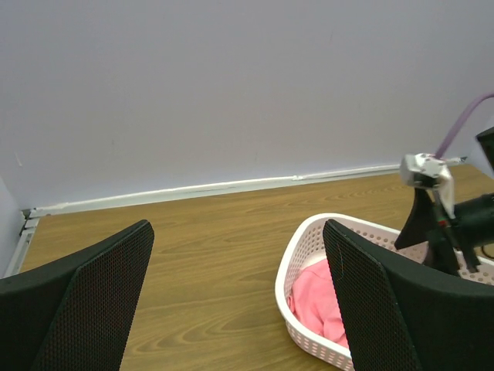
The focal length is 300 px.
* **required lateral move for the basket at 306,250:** Right
